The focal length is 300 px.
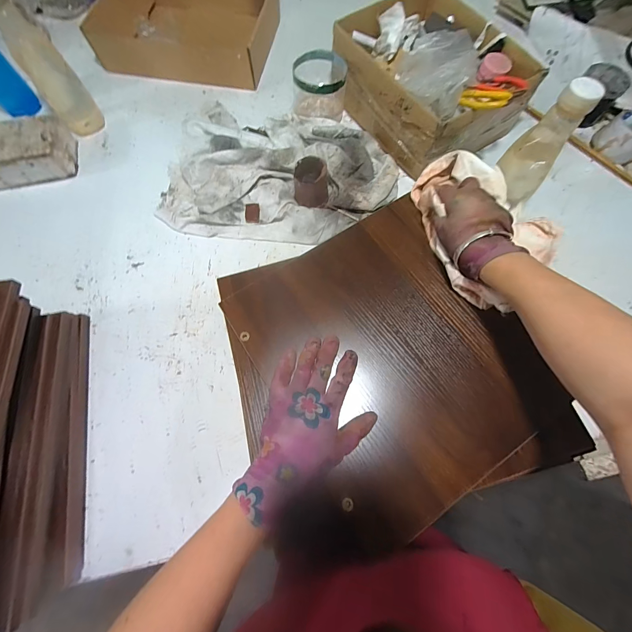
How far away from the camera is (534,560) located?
128.8cm

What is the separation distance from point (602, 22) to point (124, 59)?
3.848 feet

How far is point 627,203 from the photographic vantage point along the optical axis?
1.897 ft

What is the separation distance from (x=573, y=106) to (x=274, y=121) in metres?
0.490

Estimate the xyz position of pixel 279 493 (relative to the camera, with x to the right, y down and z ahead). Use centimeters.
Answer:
(-3.5, 16.8, 28.6)

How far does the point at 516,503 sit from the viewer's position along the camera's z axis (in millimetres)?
1392

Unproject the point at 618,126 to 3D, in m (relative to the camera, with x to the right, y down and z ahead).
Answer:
(0.599, -0.375, 0.600)

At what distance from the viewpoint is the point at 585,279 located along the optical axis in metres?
0.569

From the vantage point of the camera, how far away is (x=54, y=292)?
0.531 metres

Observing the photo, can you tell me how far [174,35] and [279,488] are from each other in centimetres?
100.3

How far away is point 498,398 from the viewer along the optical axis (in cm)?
35.2

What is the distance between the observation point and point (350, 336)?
0.387m

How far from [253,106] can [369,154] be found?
0.302 metres

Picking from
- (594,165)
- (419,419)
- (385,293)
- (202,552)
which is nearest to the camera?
(202,552)

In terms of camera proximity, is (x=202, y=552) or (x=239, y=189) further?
(x=239, y=189)

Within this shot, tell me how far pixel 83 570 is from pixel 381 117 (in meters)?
0.846

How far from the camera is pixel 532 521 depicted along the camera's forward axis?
4.325ft

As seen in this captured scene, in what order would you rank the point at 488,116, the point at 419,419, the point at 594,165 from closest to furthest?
the point at 419,419 < the point at 488,116 < the point at 594,165

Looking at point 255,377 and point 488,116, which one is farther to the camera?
point 488,116

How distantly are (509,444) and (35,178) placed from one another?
2.949 feet

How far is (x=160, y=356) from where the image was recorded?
48.5 cm

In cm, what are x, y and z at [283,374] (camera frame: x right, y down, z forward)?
(-3.8, 6.9, 35.4)
